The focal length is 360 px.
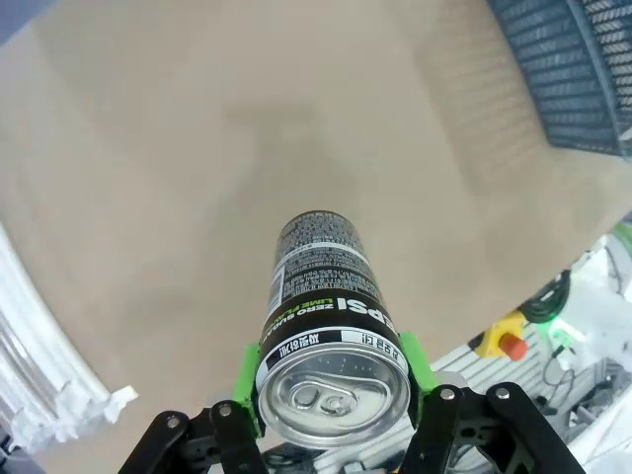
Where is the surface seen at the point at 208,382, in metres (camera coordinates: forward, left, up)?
(0.372, 0.129, -0.143)

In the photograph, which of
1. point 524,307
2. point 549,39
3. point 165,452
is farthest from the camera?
point 524,307

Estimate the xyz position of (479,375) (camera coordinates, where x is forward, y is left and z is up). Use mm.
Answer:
(621, -303, -233)

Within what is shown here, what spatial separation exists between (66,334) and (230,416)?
353 millimetres

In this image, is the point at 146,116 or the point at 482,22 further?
the point at 482,22

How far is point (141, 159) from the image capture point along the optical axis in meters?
0.305

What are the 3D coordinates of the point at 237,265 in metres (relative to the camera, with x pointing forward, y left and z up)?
(0.348, 0.085, -0.010)

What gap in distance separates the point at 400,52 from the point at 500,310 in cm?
33.6

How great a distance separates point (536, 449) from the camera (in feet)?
0.233

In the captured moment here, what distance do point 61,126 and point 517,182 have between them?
0.519 m

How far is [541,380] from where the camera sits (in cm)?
66.8

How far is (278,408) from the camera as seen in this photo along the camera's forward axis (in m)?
0.115

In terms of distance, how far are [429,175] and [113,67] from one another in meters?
0.348

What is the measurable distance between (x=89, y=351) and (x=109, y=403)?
6.7 cm

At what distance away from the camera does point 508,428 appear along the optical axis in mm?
84

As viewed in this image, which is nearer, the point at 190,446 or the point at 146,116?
the point at 190,446

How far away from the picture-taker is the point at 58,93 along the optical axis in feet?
0.881

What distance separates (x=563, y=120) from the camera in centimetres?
32.3

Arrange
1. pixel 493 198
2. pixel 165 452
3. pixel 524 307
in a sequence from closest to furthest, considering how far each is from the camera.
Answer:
pixel 165 452, pixel 493 198, pixel 524 307

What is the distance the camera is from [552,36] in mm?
258

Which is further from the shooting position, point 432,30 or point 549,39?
point 432,30

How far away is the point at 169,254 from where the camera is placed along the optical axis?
332mm

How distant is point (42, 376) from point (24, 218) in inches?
7.65
